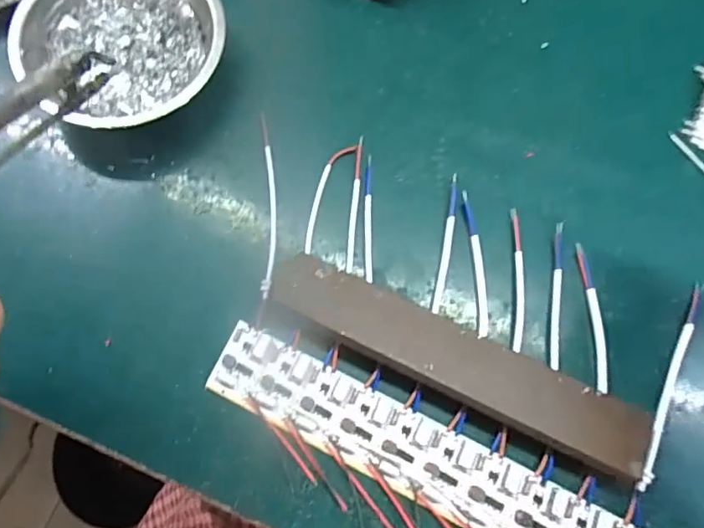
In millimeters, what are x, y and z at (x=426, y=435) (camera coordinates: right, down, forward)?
(38, 92, 301)

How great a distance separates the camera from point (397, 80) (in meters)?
0.36

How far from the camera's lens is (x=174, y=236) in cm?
31.2

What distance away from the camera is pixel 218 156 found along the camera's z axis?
32.5 centimetres

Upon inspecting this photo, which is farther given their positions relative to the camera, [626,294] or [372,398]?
[626,294]

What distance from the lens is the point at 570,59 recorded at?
38.0 centimetres

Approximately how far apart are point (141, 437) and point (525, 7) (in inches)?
14.82

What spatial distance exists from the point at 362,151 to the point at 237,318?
0.13 metres

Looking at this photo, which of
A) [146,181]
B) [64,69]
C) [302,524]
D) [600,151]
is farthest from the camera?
[600,151]

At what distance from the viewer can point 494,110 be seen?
1.184 ft

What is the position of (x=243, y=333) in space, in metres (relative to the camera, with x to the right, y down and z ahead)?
(-0.063, 0.040, 0.299)

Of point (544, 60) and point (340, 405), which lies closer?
point (340, 405)

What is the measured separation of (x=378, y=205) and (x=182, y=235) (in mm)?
122

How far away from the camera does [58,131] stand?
31.6 centimetres

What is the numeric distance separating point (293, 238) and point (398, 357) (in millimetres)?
91

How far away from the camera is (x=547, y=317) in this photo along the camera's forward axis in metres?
0.33

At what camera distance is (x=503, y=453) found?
0.30 m

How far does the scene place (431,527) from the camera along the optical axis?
29.0 centimetres

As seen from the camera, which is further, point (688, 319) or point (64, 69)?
point (688, 319)

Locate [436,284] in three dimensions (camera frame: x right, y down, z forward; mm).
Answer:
(47, 11, 325)

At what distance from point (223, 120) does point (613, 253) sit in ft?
0.82

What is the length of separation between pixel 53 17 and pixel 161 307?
201 mm

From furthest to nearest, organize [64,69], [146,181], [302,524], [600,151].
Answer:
[600,151], [146,181], [302,524], [64,69]
